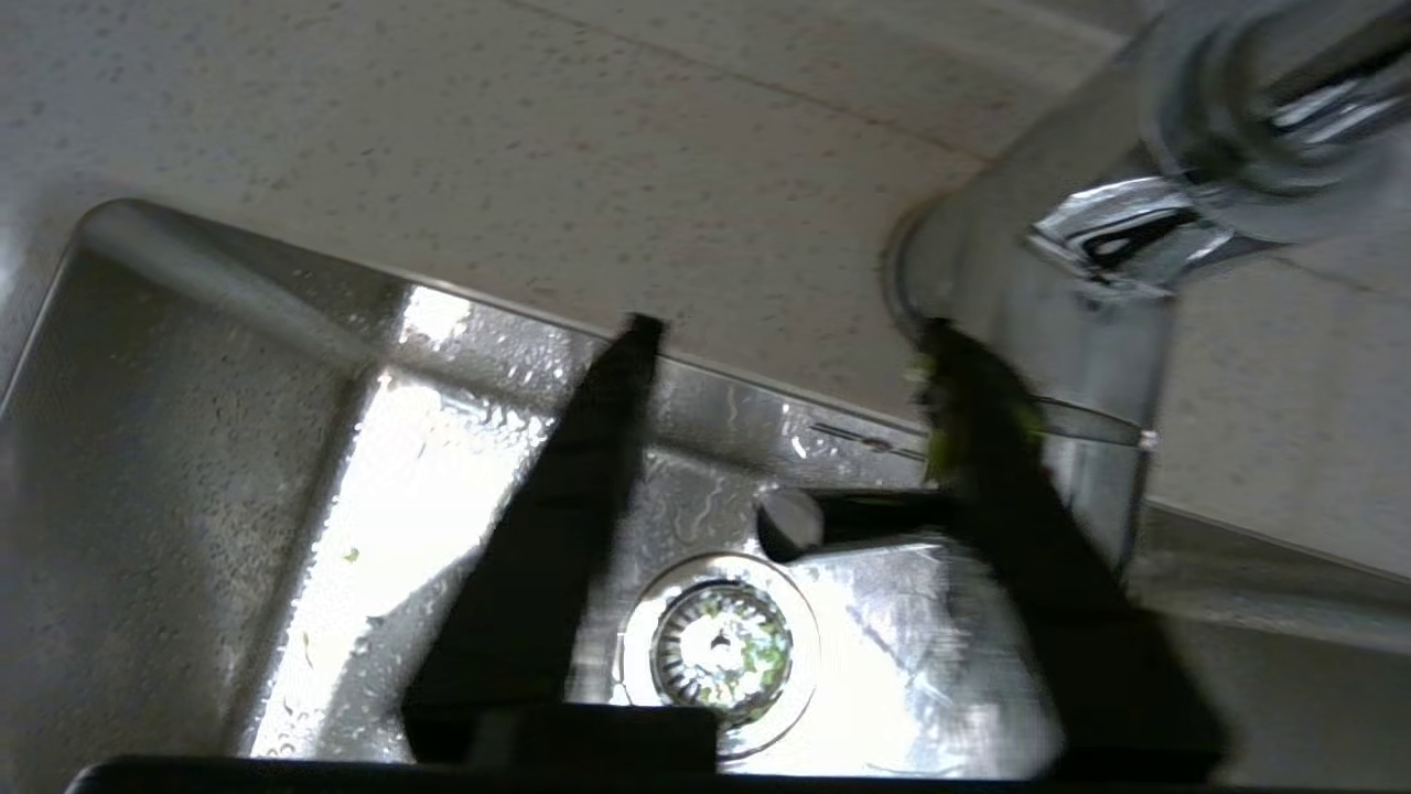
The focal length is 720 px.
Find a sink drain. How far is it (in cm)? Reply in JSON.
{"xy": [718, 652], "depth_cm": 39.3}
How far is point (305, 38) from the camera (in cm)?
19.0
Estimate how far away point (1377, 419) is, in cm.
20.6
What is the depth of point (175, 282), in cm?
22.2
